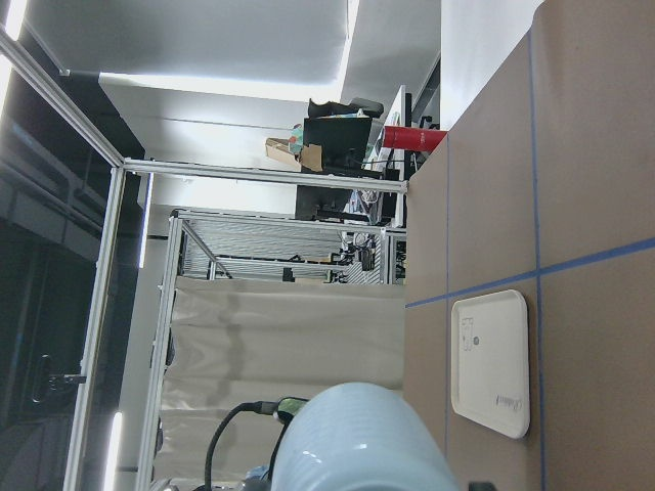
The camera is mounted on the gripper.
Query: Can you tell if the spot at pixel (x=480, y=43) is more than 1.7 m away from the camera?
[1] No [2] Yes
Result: [1] No
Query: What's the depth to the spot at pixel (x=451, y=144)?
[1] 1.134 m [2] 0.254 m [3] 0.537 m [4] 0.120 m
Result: [1] 1.134 m
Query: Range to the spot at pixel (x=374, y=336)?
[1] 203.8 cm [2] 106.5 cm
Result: [1] 203.8 cm
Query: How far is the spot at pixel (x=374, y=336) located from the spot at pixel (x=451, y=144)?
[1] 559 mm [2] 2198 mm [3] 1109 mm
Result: [3] 1109 mm
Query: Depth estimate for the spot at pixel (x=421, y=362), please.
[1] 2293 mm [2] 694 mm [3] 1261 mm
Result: [3] 1261 mm
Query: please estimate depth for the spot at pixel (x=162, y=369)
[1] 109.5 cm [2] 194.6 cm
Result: [2] 194.6 cm
